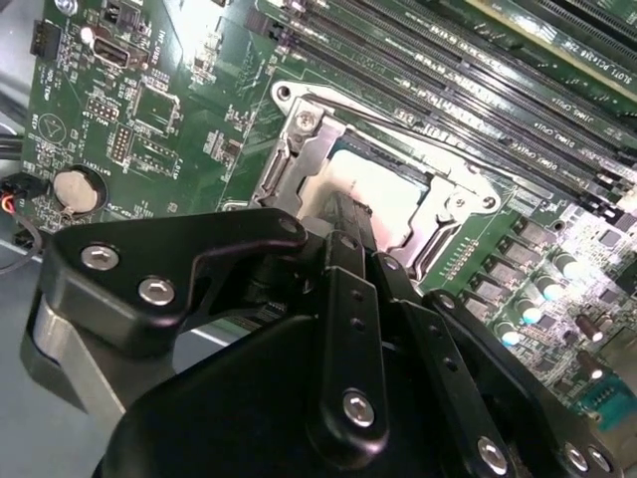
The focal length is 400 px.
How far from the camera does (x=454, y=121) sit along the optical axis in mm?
151

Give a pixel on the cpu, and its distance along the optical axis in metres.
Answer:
[397, 197], 0.160 metres

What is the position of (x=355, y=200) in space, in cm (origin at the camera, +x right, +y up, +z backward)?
(1.6, 1.5, -16.3)

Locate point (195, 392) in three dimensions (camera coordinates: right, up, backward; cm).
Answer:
(-1.9, -2.4, -6.1)

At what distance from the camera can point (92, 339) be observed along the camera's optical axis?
6.8 centimetres

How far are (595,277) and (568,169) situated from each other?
5.5cm

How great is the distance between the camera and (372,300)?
0.314 feet

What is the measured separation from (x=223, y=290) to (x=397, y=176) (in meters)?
0.085

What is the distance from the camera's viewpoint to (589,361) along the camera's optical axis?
18.4cm

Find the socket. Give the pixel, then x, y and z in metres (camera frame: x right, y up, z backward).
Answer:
(299, 118), at (-0.007, 0.046, -0.152)

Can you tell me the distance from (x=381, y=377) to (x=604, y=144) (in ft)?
0.452

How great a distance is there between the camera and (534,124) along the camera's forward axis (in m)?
0.149

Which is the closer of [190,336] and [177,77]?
[177,77]

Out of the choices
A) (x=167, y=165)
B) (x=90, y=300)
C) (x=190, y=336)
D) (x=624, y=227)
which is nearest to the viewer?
(x=90, y=300)

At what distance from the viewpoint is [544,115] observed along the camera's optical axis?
0.478ft

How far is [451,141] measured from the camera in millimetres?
155

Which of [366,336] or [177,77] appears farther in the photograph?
[177,77]

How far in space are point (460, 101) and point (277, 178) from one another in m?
0.077

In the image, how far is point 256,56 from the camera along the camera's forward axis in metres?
0.150
